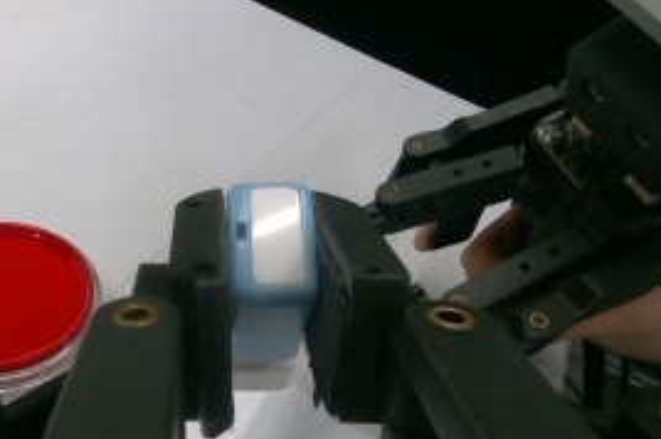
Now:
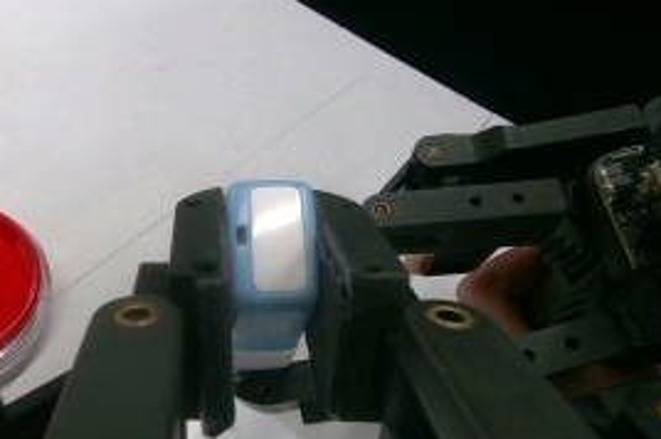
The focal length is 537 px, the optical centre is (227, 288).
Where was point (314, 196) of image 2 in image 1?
[313, 197]
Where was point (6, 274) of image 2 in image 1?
[64, 283]
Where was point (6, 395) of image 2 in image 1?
hidden
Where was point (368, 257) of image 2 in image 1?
on the gripper
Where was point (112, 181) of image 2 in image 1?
[141, 198]
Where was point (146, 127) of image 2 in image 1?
[166, 148]
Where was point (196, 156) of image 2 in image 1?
[212, 171]
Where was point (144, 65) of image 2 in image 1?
[159, 93]
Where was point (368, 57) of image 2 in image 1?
[361, 68]
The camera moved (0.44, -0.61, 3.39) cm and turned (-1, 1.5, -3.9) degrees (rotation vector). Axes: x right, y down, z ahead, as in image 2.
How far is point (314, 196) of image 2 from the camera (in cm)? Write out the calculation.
Same point in image 1: (313, 197)
Lens distortion: small
Without the rotation = (313, 197) rotated by (1, -1.5, 3.9) degrees = (305, 193)
Shift in x = 305 - 314 = -9 px, too small to triangulate
Depth ≈ 10.9 cm
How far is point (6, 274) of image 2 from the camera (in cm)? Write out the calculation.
Same point in image 1: (64, 283)
Lens distortion: small
Without the rotation = (64, 283) rotated by (1, -1.5, 3.9) degrees = (49, 262)
Shift in x = 49 - 6 = 43 px
Pixels from centre = 49 - 227 = -178 px
Depth = (focal length × move right - pixels from centre × move ahead) / shift = (537 × 0.44 - (-178) × 3.39) / 43 = (236.28 - (-603.42)) / 43 = 839.7 / 43 = 19.5 cm
